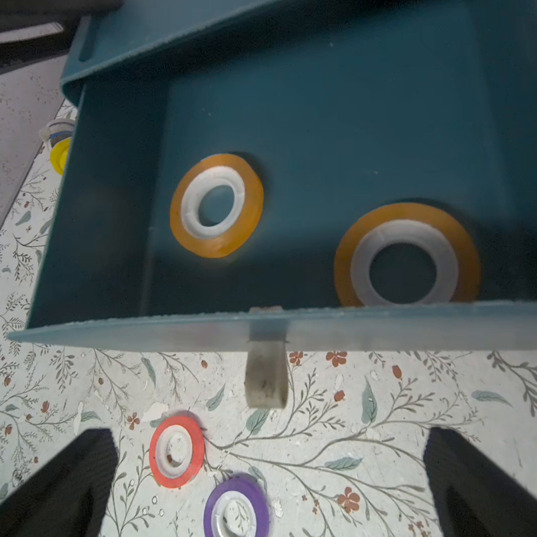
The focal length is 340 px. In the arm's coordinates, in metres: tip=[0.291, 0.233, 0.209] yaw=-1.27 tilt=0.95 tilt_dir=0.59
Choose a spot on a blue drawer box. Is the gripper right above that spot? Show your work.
Blue drawer box: at (382, 83)
Where the gripper would land: (366, 434)
Error right in the picture ~ 0.046 m
Error up in the picture ~ 0.153 m
Picture right, in the arm's axes = (cos(yaw), sin(yaw)) = (cos(-1.27), sin(-1.27)) = (0.296, -0.955)
Picture up, in the arm's axes = (-sin(yaw), cos(yaw)) = (0.955, 0.296)
Move = error right * picture right + error up * picture up = 0.046 * (0.296, -0.955) + 0.153 * (0.955, 0.296) = (0.160, 0.001) m
Goal = tip + move = (0.291, 0.233) + (0.160, 0.001) = (0.451, 0.234) m
Distance to move = sqrt(0.160**2 + 0.001**2) = 0.160 m
Lined up (within 0.02 m)? 0.160 >= 0.02, so no
